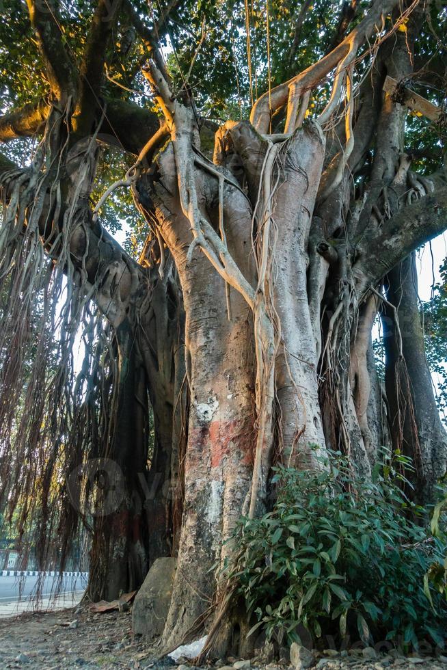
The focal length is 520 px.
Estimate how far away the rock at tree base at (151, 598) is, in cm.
247.5
